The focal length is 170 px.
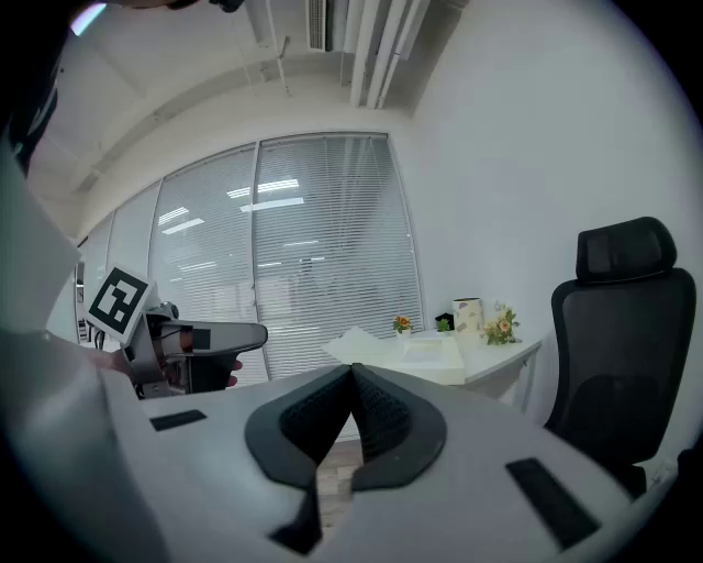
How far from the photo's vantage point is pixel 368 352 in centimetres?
69.6

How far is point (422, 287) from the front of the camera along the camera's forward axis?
1064 millimetres

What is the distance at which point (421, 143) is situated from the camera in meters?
1.153

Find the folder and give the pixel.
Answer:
[388,345]

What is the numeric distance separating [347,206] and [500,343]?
117.0 centimetres

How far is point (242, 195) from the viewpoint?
3.232 ft

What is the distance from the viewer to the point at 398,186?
3.804ft

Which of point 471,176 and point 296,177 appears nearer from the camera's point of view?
point 471,176

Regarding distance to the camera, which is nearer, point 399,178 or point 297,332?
point 297,332

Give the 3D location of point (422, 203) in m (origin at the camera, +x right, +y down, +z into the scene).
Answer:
(0.515, -0.562, 1.111)

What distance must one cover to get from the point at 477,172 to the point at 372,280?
3.013 ft

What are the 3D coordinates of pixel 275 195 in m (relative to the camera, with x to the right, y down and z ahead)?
(-0.539, -0.591, 1.021)

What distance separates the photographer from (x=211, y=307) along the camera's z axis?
0.903m

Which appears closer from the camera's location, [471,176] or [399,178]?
[471,176]

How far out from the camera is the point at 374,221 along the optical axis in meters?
1.107

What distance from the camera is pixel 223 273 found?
0.932 metres

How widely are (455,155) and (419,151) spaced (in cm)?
45.3

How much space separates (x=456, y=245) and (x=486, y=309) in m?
0.459
